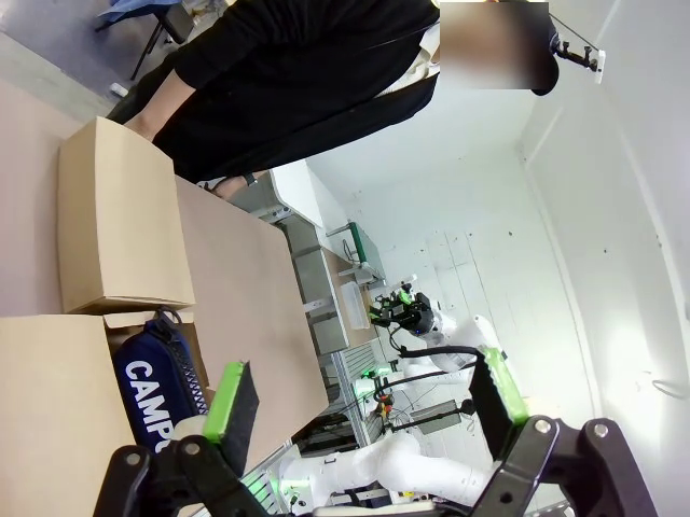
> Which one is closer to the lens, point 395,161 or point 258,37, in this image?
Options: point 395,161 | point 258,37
point 258,37
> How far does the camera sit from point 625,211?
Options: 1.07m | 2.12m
2.12m
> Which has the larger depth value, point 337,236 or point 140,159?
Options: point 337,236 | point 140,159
point 337,236
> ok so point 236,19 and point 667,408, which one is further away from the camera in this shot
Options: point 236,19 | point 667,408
point 667,408
